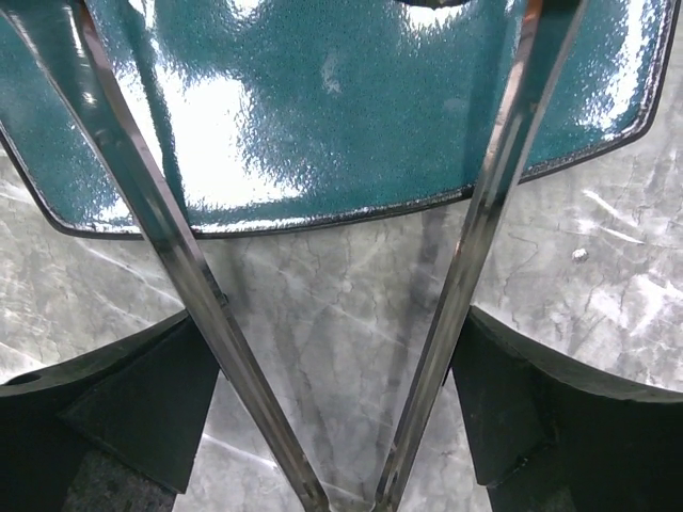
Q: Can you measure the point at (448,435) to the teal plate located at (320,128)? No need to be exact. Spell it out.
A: Five inches
